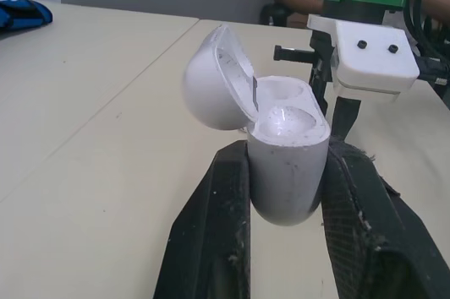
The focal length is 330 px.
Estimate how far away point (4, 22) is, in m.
0.454
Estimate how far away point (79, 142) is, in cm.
27.9
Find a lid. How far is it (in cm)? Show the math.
Position in the image: (218, 84)
Edges: (200, 47), (240, 127)
Size in pixels = sqrt((240 - 200)^2 + (127 - 47)^2) = 89 px
True size: about 2.2 cm
Depth = focal length * true size / size in pixels = 330 * 2.2 / 89 = 8.2 cm
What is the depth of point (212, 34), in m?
0.089
